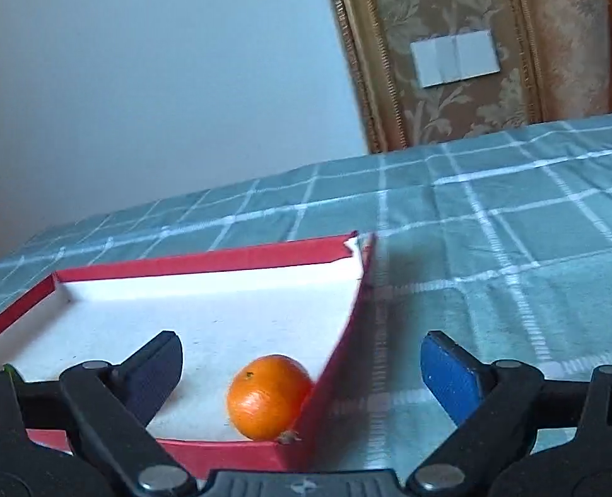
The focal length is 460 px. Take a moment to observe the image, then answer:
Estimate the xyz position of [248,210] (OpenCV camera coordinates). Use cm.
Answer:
(-7.0, -4.6, 57.1)

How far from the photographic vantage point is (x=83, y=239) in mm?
655

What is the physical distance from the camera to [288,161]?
922 millimetres

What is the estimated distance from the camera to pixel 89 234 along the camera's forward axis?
0.678 meters

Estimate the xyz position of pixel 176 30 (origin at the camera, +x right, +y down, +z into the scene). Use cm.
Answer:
(-24.8, -41.7, 81.5)

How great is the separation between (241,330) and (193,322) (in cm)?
4.7

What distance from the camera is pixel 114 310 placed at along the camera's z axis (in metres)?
0.389

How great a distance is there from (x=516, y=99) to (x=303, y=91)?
438mm

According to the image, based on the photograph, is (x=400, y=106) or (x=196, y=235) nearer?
(x=196, y=235)

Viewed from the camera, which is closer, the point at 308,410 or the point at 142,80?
the point at 308,410

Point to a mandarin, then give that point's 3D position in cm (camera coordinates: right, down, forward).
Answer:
(270, 405), at (-1.6, 6.9, 20.0)

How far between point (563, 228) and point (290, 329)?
0.729ft

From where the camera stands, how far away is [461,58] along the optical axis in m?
0.827

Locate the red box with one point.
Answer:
[207, 456]

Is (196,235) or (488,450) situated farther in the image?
(196,235)

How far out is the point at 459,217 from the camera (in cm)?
39.7

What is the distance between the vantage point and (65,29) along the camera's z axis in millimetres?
796

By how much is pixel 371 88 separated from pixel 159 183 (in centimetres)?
46.0

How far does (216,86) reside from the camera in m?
0.860
